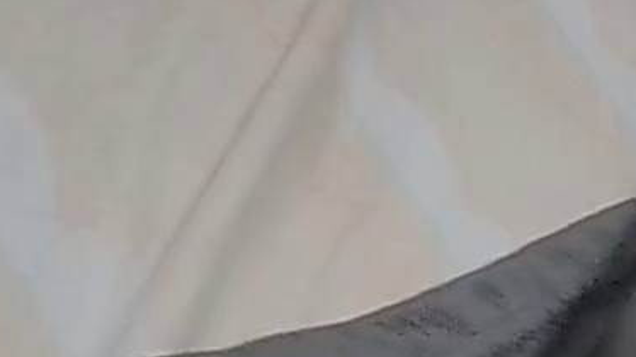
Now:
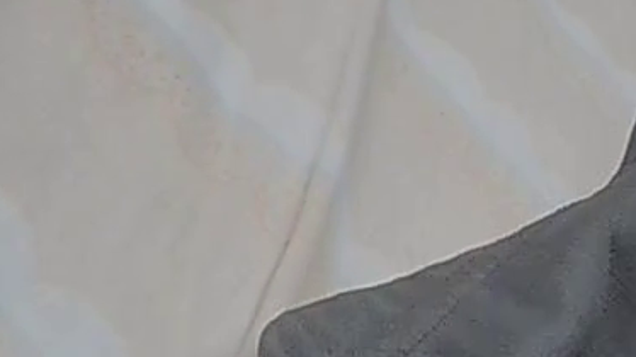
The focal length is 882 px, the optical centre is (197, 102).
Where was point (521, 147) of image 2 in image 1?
[575, 13]
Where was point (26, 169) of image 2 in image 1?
out of view
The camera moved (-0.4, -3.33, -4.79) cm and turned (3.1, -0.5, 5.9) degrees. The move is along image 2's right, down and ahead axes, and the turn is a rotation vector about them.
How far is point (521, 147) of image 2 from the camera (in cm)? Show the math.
In image 1: (575, 13)
Lens distortion: too large to triangulate
Depth ≈ 25.4 cm
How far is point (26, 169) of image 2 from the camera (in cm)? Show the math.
In image 1: out of view, so can't triangulate
Depth ≈ 17.8 cm
